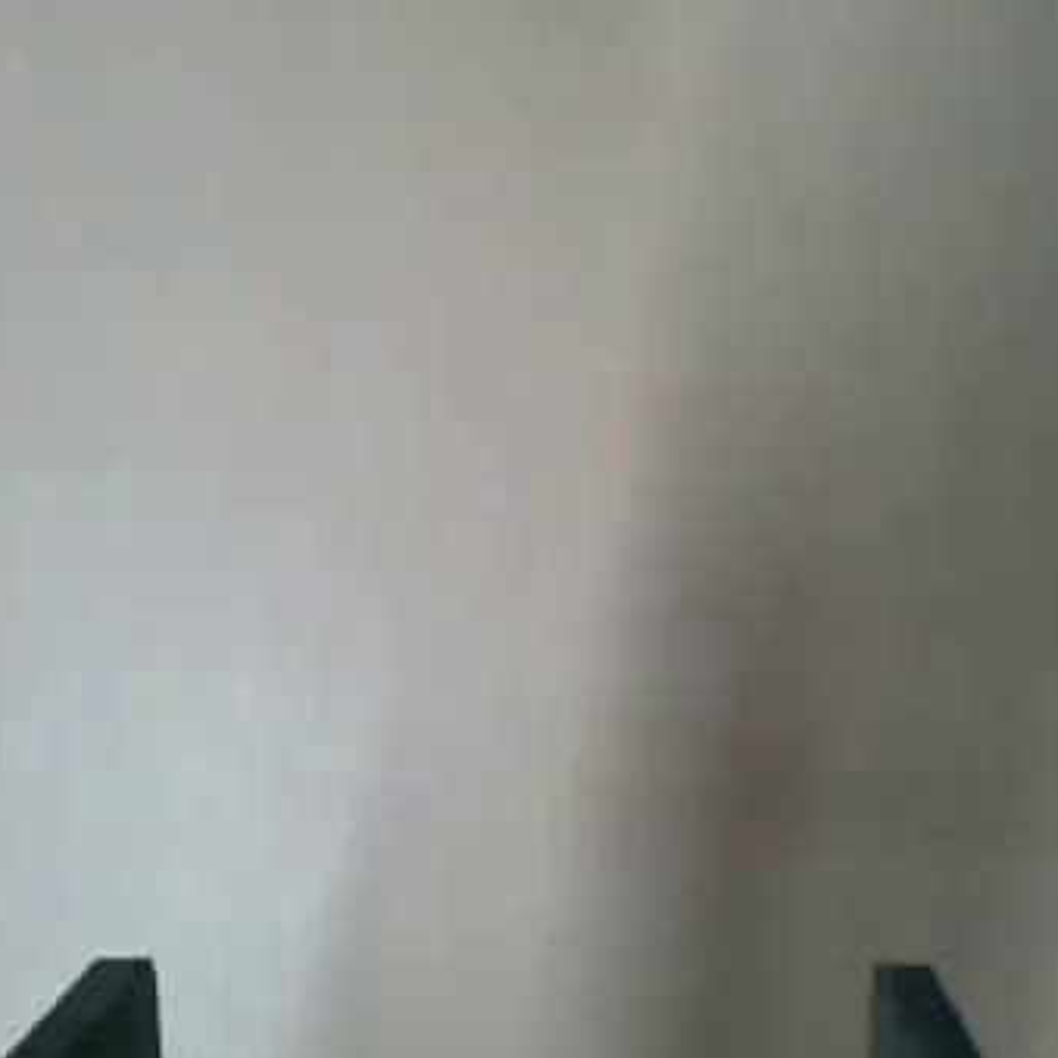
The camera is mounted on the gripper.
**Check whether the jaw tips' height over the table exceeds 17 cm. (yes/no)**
yes

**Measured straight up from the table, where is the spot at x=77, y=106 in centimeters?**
approximately 0.0 cm

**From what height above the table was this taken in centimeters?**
approximately 50.1 cm

